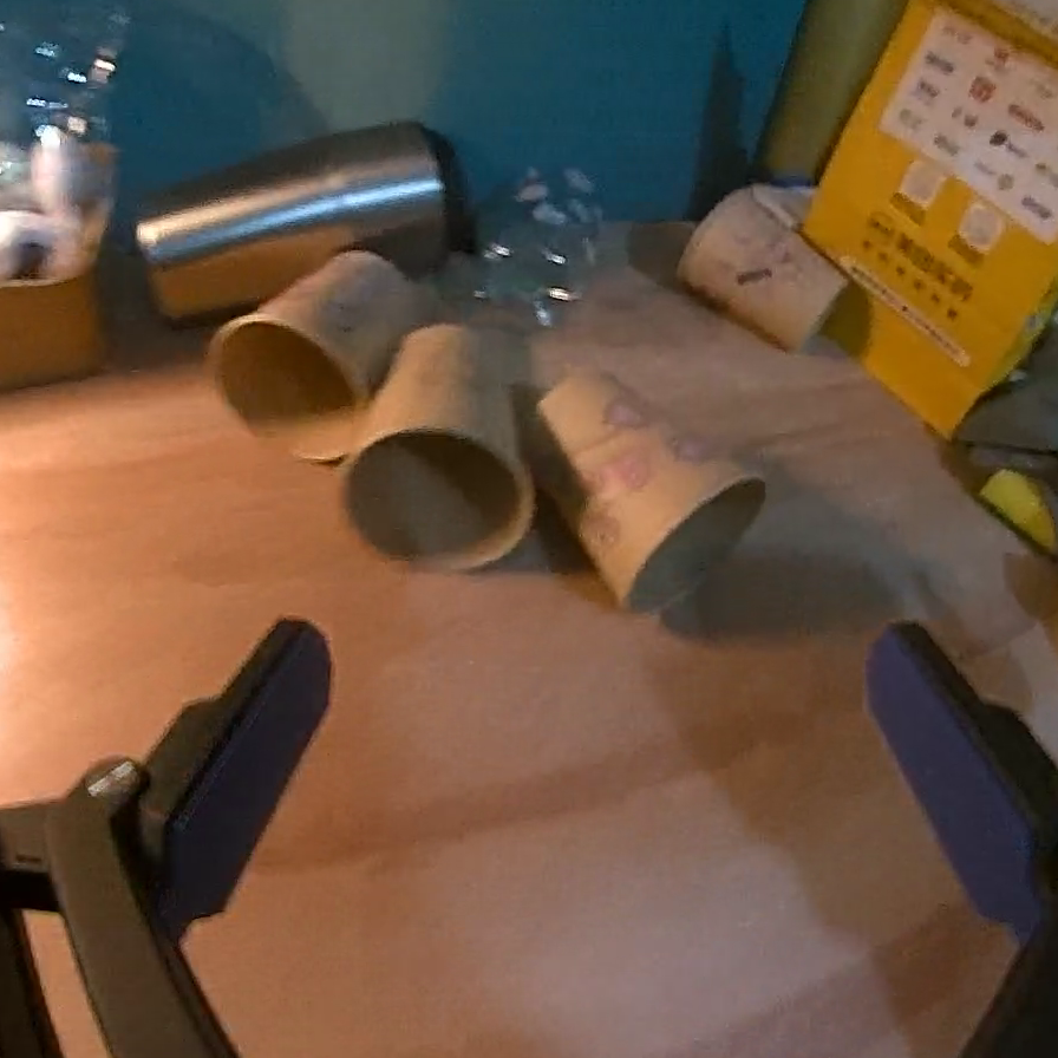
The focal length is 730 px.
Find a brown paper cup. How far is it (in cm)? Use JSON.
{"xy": [436, 485], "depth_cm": 29.1}
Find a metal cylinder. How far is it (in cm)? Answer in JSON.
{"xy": [246, 229], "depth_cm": 30.7}
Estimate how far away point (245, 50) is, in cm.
32.8
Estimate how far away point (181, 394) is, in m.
0.304
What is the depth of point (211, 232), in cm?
30.0
